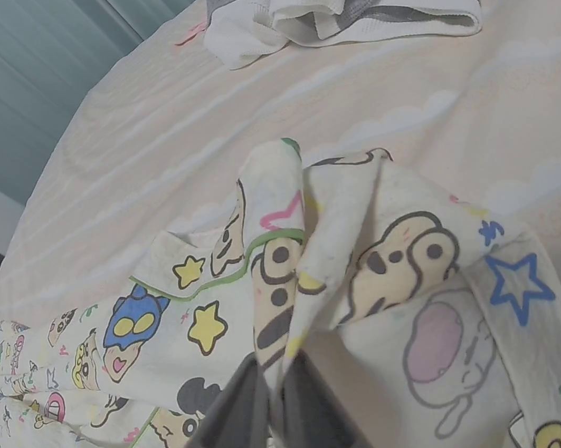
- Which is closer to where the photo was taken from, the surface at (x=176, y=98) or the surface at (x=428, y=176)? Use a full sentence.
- Of the surface at (x=176, y=98) and the surface at (x=428, y=176), the one in front from the camera's view is the surface at (x=428, y=176).
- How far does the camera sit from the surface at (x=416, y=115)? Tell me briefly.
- The surface at (x=416, y=115) lies at roughly 0.142m from the camera.
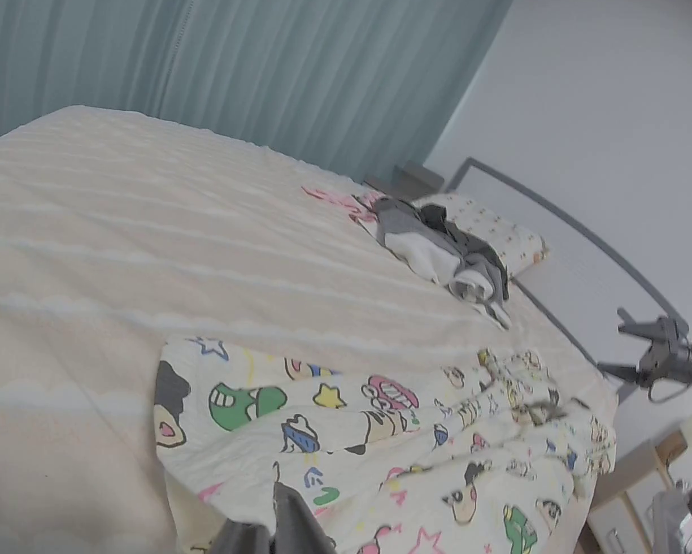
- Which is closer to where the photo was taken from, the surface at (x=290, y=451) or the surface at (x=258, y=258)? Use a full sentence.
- Of the surface at (x=290, y=451) and the surface at (x=258, y=258), the one in front from the camera's view is the surface at (x=290, y=451).
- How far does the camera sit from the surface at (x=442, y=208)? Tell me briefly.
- The surface at (x=442, y=208) lies at roughly 0.751m from the camera.
